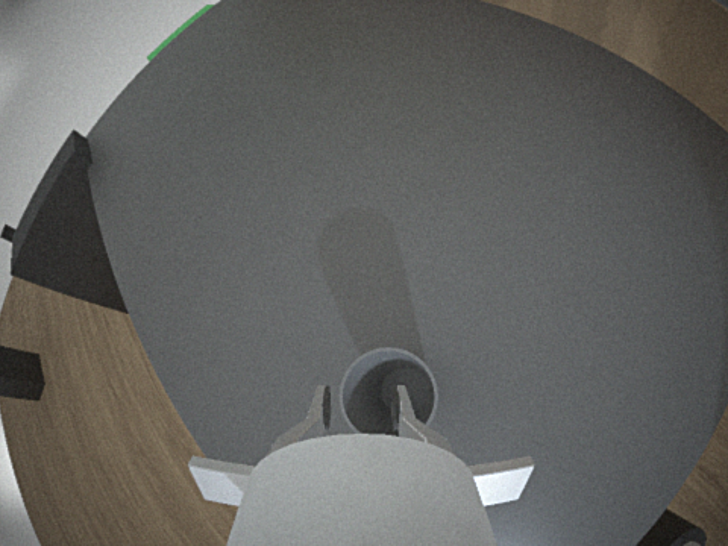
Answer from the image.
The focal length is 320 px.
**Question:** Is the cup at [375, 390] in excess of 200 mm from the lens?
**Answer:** yep

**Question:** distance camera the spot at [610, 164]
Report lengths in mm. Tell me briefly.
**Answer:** Roughly 358 mm from the viewpoint.

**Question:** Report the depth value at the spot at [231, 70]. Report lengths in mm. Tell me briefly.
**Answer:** Approximately 685 mm.

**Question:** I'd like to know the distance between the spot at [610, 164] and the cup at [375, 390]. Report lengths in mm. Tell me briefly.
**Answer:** About 449 mm.

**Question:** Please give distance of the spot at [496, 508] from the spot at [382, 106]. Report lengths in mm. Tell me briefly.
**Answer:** Close to 597 mm.

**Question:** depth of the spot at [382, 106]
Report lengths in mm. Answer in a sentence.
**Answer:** That's 492 mm.

